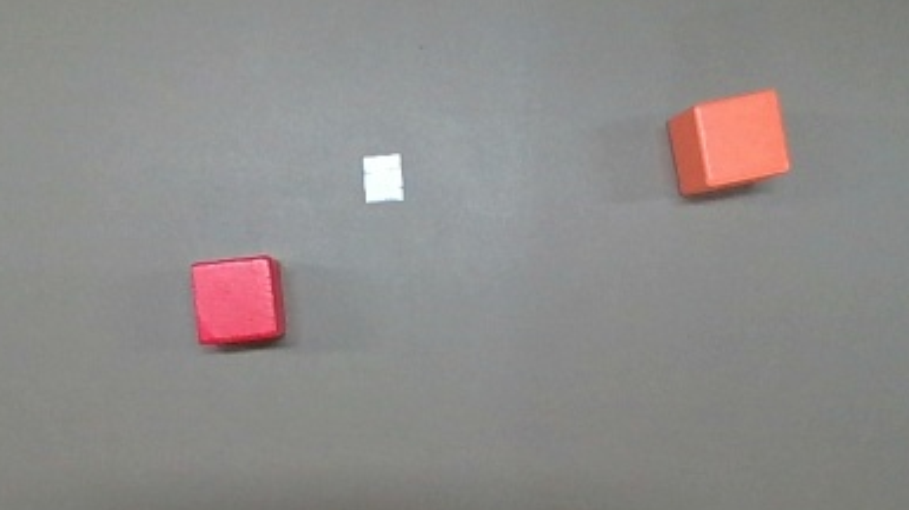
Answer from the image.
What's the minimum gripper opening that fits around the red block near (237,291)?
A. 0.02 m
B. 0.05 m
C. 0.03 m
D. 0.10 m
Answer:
B
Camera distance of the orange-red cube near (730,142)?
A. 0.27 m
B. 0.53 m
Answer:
B
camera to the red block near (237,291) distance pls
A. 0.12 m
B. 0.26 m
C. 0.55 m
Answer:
C
